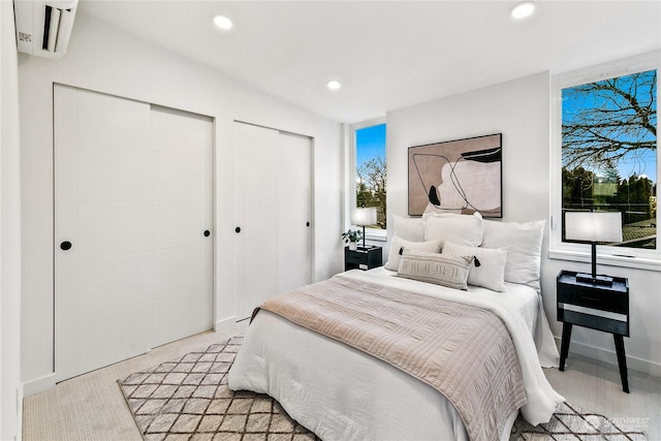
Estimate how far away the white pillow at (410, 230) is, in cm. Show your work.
Edge pixels: (393, 228), (424, 228)
Real size ≈ 32.4 cm
Size in pixels = 424 − 393 = 31 px
Focal length ≈ 310 px
Distance from the camera = focal length × real size ÷ size in pixels = 310 × 32.4 ÷ 31 = 324.0 cm
